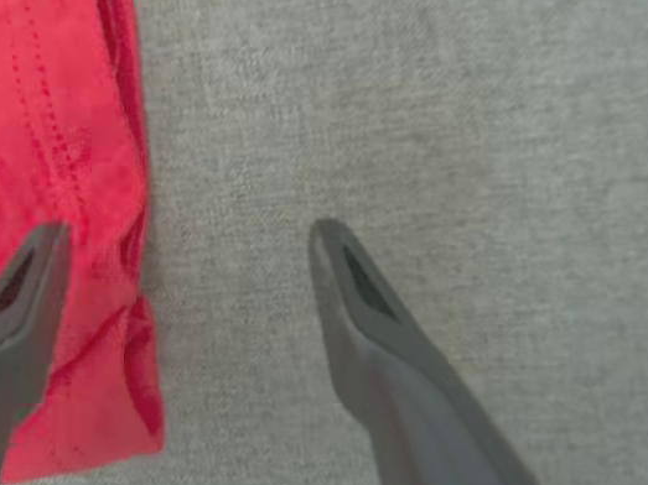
[request] Measure the straight-line distance from the surface at column 592, row 141 to the surface at column 570, row 447.
[reply] 5.0 cm
[request] Depth-wise, the surface at column 219, row 84 or the surface at column 1, row 323: which comes first?
[reply] the surface at column 1, row 323
[request] Along the viewing direction, how far away is the surface at column 592, row 141?
[reply] 10.3 cm
[request] Work out how far the surface at column 1, row 323 is from the surface at column 454, row 51.
[reply] 8.2 cm
